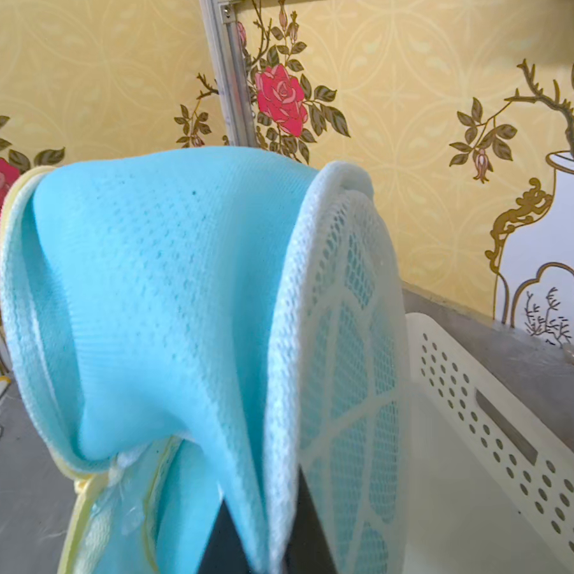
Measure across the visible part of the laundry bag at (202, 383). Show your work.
True size ≈ 8.0 cm
Opposite edges: (202, 148), (202, 557)
Apparent size = 557 − 148 = 409 px
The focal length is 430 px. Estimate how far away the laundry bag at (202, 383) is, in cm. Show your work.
Depth = focal length × true size / apparent size = 430 × 8.0 / 409 = 8.4 cm
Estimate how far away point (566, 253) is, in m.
0.46
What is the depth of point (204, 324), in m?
0.08
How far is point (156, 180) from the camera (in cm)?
10.3
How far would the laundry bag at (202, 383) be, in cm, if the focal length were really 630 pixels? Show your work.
Depth = focal length × true size / apparent size = 630 × 8.0 / 409 = 12.3 cm
